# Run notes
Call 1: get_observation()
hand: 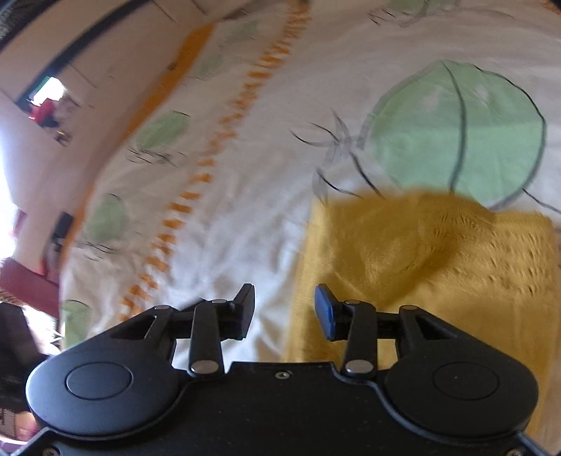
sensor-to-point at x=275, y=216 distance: 31.0 centimetres
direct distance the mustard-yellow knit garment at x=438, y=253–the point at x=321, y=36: 62.8 centimetres
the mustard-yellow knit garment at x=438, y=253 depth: 17.5 centimetres
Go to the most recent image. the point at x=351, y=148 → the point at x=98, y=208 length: 57.6 centimetres
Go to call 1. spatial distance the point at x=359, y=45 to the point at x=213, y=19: 85.8 centimetres
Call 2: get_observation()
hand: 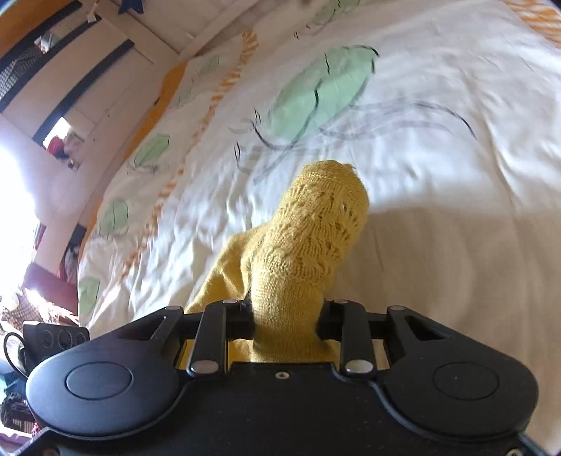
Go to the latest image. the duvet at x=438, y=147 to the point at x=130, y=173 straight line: 87.0 centimetres
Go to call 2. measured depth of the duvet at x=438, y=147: 18.7 centimetres
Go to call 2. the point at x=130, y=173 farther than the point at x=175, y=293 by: 41.7 centimetres
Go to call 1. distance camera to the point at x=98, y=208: 51.6 centimetres
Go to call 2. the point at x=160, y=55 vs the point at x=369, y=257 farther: the point at x=160, y=55
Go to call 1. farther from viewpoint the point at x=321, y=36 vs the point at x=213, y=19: the point at x=213, y=19
